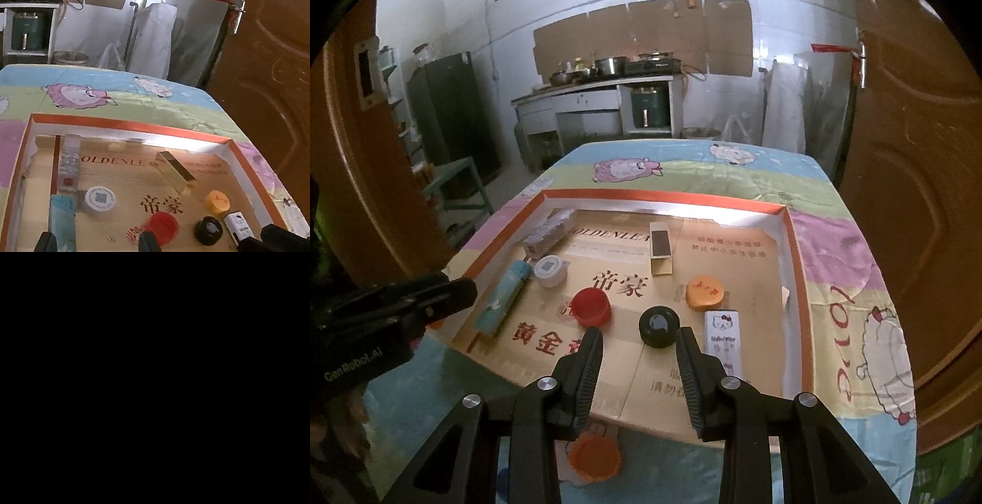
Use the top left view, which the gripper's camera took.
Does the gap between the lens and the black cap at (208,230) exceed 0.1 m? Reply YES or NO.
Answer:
YES
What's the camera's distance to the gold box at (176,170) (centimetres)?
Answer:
26.5 cm
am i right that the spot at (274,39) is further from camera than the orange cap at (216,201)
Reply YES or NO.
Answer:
YES
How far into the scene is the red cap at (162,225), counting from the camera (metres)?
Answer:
0.201 m
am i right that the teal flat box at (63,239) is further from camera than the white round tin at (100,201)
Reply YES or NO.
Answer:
NO
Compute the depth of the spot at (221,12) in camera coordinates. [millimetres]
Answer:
1160 mm
